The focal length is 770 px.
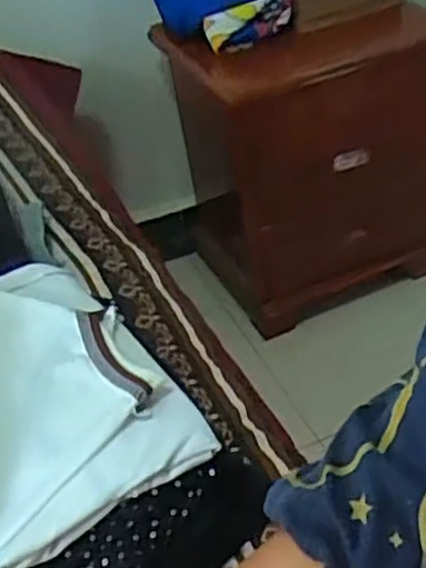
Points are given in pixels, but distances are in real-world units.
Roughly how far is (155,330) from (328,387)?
2.211ft

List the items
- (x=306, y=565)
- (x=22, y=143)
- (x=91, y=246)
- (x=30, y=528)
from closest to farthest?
(x=306, y=565) → (x=30, y=528) → (x=91, y=246) → (x=22, y=143)

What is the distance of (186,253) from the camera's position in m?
1.506

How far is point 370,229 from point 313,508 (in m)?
1.053

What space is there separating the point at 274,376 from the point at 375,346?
18.7 cm

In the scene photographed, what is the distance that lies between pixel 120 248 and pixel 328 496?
430 millimetres

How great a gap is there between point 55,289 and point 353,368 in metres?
0.806

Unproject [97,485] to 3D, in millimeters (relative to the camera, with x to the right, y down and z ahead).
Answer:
(-59, 103, 394)

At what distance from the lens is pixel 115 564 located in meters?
0.393

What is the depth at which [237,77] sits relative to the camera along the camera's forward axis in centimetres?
119.3

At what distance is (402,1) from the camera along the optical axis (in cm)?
126.7

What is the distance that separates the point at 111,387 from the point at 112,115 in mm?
904

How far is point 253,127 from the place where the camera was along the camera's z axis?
1.171 metres

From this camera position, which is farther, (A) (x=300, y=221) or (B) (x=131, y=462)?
(A) (x=300, y=221)

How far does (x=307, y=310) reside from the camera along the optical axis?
1.345 m

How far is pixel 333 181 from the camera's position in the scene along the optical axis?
1.272m

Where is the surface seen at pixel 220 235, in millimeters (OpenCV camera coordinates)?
(17, -88, 1468)

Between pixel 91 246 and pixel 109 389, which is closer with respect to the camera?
pixel 109 389

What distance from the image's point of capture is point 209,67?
119.3 cm

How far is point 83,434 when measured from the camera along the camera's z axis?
1.379ft

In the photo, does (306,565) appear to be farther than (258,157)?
No

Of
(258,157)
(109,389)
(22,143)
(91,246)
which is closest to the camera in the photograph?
(109,389)

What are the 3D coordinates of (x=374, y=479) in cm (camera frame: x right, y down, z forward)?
(7.6, 9.2, 34.9)
